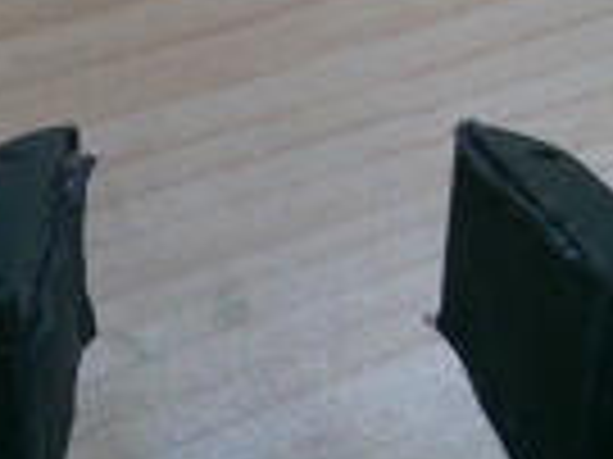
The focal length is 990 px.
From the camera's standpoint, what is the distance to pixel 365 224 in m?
0.160

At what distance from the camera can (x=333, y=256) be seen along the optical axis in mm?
157

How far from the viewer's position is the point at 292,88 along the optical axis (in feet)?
0.553

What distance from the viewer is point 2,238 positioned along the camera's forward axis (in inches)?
3.12

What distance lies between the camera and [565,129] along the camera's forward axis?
17.3 cm

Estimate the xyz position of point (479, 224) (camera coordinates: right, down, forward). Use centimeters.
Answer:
(1.6, -0.1, 10.0)

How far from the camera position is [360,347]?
0.496ft

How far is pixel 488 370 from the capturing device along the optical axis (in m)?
0.101

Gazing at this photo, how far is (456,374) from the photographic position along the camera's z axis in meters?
0.151

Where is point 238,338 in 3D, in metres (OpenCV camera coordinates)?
(-0.011, 0.016, 0.149)

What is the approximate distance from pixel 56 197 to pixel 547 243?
0.043 m

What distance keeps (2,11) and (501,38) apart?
0.089m

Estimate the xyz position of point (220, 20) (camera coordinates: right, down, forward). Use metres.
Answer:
(-0.016, -0.037, 0.173)

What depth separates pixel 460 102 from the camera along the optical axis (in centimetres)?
17.2
